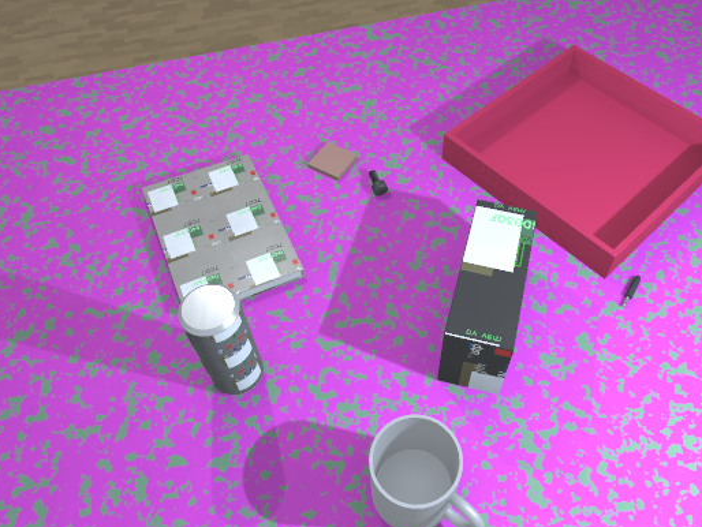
Prompt: Which one is less deep in the scene, the mug at 419,477 or the tray at 587,156?
Response: the mug

Prompt: in the picture how much farther away the tile at 332,161 is than the can at 221,337
I need it in centimeters. Roughly is fine.
Response: around 27cm

Prompt: Work out which of pixel 690,149 and pixel 421,483 is closer to the camera.
Response: pixel 421,483

Prompt: Quick one: depth of pixel 608,227, in centimeters? Roughly is fine.
Response: around 75cm

Prompt: pixel 526,32 further from lens than pixel 351,164
Yes or no?
Response: yes

Prompt: I need to know which is nearer the camera, pixel 467,283 or pixel 212,234.
Response: pixel 467,283

